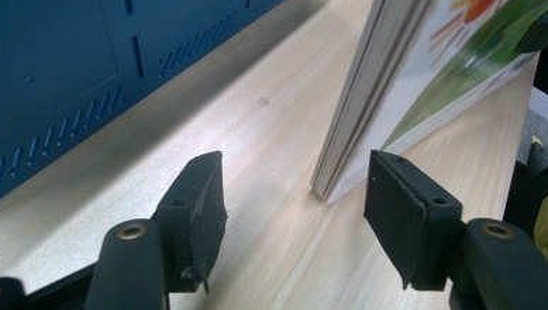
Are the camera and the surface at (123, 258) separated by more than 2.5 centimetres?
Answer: yes
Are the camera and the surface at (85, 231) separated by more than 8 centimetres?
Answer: yes
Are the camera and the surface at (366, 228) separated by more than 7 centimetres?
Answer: yes
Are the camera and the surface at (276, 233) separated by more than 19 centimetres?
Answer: no
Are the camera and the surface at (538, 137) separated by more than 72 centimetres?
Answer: yes
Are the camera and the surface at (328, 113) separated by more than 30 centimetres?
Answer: no
